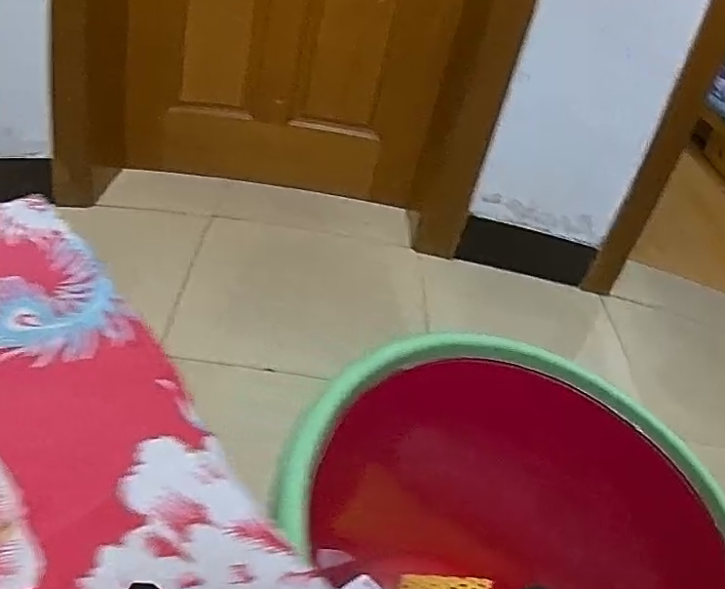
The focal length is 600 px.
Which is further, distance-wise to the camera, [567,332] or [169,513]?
[567,332]

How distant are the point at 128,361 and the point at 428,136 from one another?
1.34m

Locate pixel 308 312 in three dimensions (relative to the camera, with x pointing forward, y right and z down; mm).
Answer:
(1191, -107, 35)

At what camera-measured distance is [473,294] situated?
1360mm

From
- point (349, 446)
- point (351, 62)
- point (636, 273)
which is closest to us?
point (349, 446)

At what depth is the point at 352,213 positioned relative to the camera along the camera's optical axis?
5.053 ft

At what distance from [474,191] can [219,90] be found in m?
0.67

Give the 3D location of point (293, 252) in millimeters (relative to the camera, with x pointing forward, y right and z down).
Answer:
(1346, -152, -97)

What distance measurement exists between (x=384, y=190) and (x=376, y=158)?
9.6 centimetres

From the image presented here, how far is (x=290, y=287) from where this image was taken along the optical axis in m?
1.25

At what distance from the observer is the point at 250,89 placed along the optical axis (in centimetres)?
142.5

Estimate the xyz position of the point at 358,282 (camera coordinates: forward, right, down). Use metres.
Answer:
(1.302, -0.009, -0.027)

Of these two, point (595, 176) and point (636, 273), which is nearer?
point (595, 176)

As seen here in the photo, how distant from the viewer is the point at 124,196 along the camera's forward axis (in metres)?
1.43

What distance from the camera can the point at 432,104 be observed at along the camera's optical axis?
4.737 ft

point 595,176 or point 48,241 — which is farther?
point 595,176

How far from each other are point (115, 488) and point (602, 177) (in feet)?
4.43

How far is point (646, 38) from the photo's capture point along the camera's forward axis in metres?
1.11

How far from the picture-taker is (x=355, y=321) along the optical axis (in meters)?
1.20

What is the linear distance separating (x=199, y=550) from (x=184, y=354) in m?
0.89

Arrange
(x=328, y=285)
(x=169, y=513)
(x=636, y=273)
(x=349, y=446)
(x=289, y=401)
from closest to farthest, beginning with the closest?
(x=169, y=513)
(x=349, y=446)
(x=289, y=401)
(x=328, y=285)
(x=636, y=273)

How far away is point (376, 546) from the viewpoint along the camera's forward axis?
430 mm

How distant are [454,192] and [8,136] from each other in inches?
42.14
